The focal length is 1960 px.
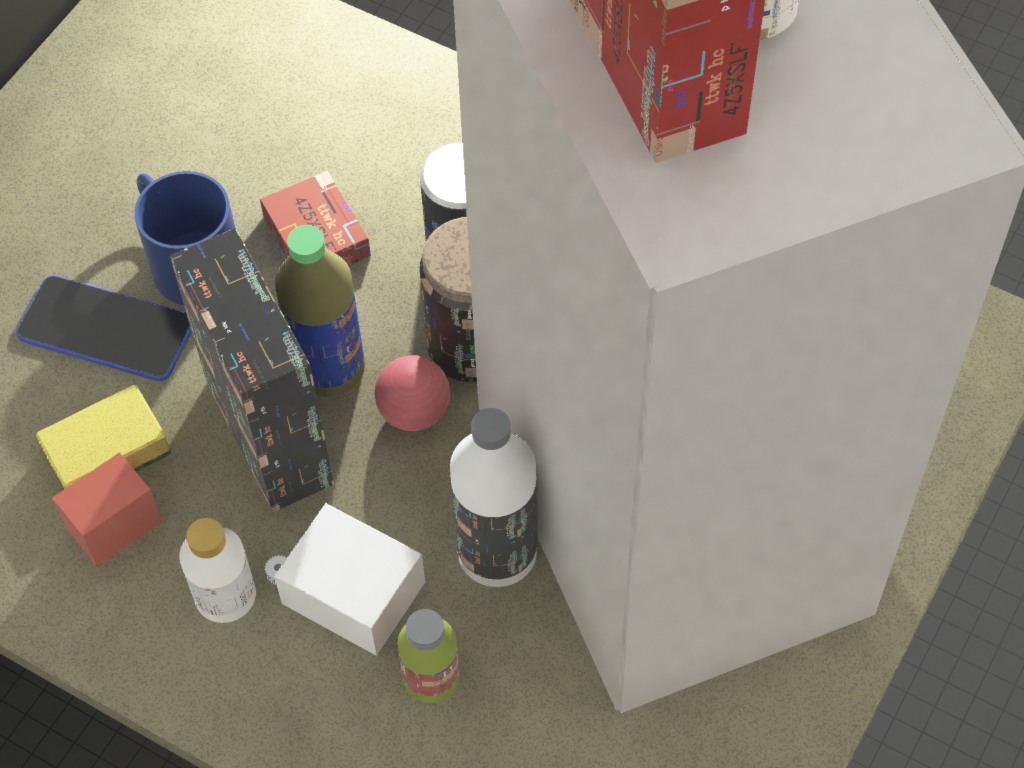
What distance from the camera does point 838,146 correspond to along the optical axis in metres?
1.12

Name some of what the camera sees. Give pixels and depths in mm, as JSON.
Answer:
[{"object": "bottle", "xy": [428, 657], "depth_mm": 1552}, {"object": "block", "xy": [108, 509], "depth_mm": 1648}]

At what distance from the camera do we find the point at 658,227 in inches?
43.15

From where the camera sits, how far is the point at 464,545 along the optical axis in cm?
163.0

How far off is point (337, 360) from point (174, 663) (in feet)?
0.97

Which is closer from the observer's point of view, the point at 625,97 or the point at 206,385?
the point at 625,97

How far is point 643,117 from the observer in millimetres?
1111

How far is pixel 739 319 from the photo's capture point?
1.14 metres

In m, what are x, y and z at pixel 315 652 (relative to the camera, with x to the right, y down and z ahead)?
(-0.165, 0.225, 1.644)

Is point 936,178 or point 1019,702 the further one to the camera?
point 1019,702

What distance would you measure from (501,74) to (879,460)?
392mm

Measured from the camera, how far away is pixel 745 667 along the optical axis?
1631 mm

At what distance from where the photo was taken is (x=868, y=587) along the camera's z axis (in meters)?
1.59

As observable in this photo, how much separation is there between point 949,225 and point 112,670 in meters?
0.84

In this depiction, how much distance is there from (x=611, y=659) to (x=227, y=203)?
0.55 metres

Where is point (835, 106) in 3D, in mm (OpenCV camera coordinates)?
(188, -161, 1138)

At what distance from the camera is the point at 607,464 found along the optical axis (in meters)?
1.33

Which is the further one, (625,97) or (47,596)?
(47,596)
